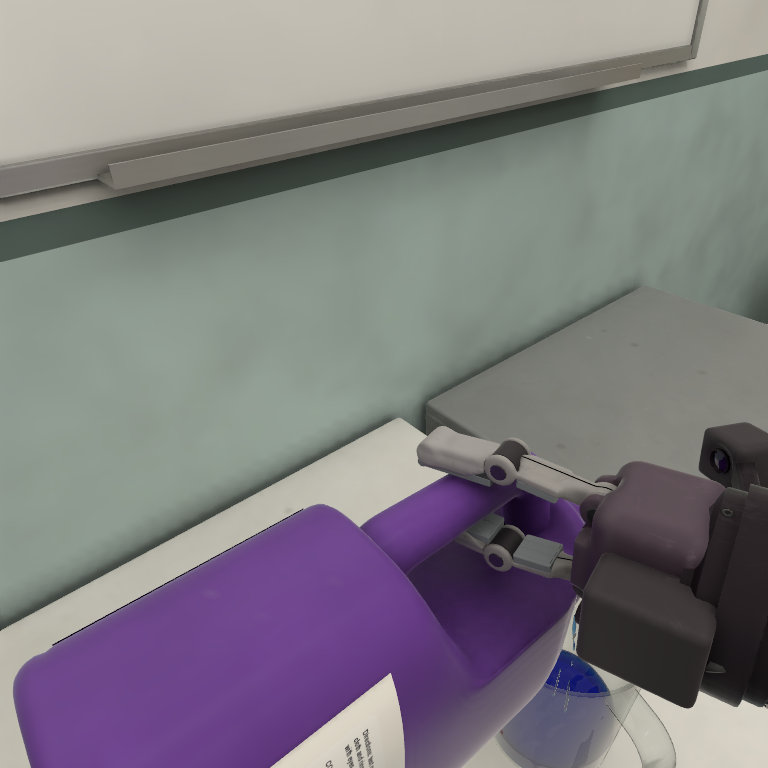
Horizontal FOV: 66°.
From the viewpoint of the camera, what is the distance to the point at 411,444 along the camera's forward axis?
0.804 metres

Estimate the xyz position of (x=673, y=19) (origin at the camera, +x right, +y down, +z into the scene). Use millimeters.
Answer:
(437, -550, 888)

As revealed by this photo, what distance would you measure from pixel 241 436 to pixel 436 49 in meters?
0.488

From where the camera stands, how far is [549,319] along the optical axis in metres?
1.034

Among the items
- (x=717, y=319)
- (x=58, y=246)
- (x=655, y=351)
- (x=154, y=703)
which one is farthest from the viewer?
(x=717, y=319)

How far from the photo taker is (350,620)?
0.185 metres

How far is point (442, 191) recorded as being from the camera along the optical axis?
0.747 m

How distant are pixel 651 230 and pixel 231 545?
960mm

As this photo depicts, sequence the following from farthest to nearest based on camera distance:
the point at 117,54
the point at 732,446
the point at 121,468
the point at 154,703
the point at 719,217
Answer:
the point at 719,217
the point at 121,468
the point at 117,54
the point at 732,446
the point at 154,703

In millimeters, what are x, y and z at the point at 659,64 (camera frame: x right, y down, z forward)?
(423, -491, 904)

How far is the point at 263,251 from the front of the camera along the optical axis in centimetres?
62.0

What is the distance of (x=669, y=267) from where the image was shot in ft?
4.108

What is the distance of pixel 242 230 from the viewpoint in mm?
595

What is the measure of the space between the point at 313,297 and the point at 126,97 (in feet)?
0.916

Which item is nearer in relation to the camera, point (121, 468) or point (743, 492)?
point (743, 492)

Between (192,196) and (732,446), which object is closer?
(732,446)

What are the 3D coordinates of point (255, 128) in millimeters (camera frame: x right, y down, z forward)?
(-119, -236, 545)

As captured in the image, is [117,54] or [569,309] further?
[569,309]

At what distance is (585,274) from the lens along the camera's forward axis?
104.8 cm

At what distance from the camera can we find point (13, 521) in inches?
22.37

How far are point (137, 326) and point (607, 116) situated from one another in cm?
75.6

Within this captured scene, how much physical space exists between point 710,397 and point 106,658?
890mm

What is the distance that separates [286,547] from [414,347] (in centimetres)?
64.5
